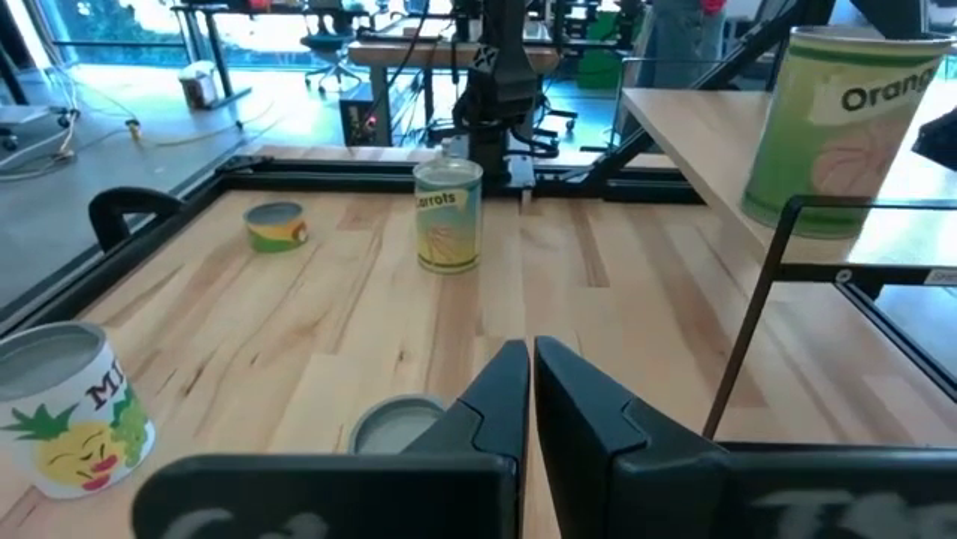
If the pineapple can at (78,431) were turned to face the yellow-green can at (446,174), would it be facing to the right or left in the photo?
right
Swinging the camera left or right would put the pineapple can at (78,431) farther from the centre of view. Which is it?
right
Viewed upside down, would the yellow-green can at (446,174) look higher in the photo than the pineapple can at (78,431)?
no
